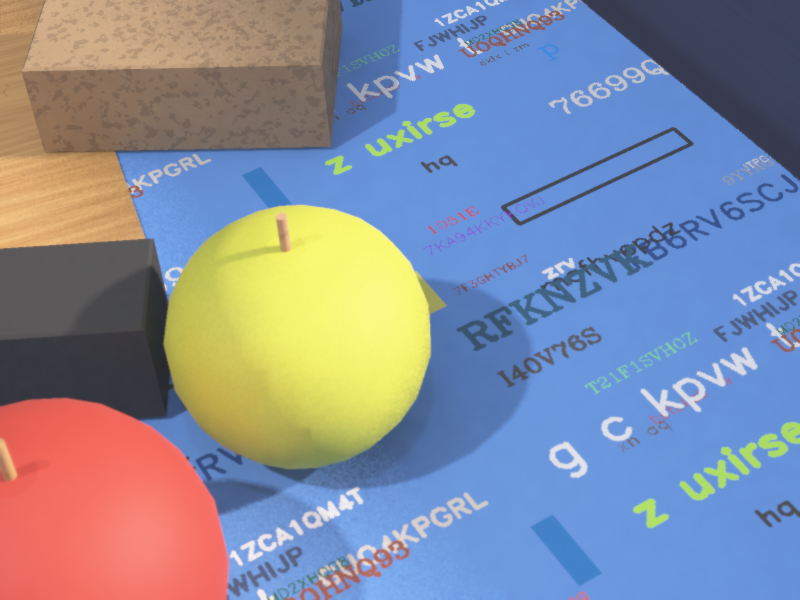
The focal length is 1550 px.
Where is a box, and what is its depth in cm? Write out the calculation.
Position in the image: (184, 74)
Opposite edges: (23, 76), (337, 76)
Apparent size = 337 − 23 = 314 px
Actual size ≈ 9.4 cm
Distance from the camera = focal length × actual size / apparent size = 1550 × 9.4 / 314 = 46.4 cm
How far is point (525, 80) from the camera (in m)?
0.489
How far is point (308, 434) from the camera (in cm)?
35.4
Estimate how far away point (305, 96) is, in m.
0.455
